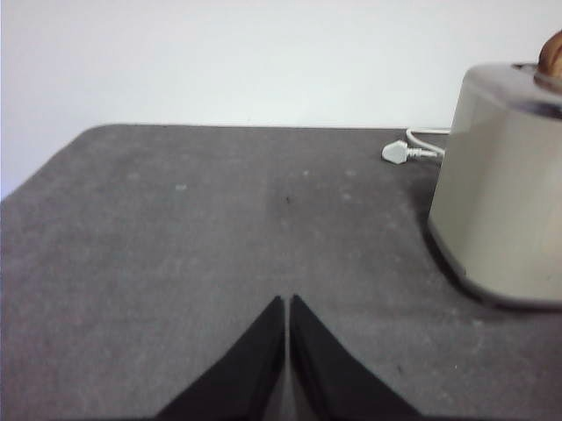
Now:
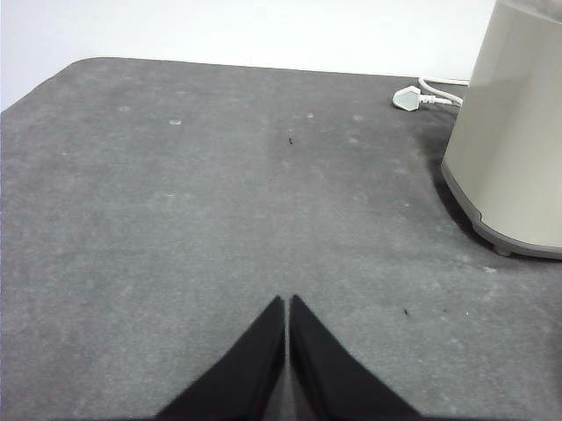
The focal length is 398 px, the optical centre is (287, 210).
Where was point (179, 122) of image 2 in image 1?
[184, 186]
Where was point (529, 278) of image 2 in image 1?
[513, 328]
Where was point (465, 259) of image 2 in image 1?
[454, 312]
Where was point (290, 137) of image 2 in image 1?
[287, 196]
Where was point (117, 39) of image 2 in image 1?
[125, 108]
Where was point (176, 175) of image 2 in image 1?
[183, 240]
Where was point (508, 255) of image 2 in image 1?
[493, 307]
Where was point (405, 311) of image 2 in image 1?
[398, 367]
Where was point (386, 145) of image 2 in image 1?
[377, 199]
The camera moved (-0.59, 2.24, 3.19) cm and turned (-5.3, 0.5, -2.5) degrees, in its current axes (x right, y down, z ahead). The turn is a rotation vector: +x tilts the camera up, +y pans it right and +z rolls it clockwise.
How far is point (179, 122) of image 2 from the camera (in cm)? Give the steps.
In image 1: (184, 186)
Lens distortion: small
Corrected for the turn = (184, 186) rotated by (5.3, -0.5, 2.5) degrees = (181, 144)
Disparity in y = 144 − 122 = 22 px
Pixels from centre = 144 − 210 = -66 px
Depth = (focal length × move down − pixels from centre × move ahead) / disparity = (398 × 2.24 − (-66) × 3.19) / 22 = (891.52 − (-210.54)) / 22 = 1102.06 / 22 = 50.1 cm
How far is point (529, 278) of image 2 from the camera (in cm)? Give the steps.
In image 1: (513, 328)
Lens distortion: small
Corrected for the turn = (513, 328) rotated by (5.3, -0.5, 2.5) degrees = (499, 298)
Disparity in x = 499 − 529 = -30 px
Pixels from centre = 499 − 287 = 212 px
Depth = (focal length × move right − pixels from centre × move ahead) / disparity = (398 × (-0.59) − 212 × 3.19) / (-30) = (-234.82 − 676.28) / (-30) = -911.1 / (-30) = 30.4 cm
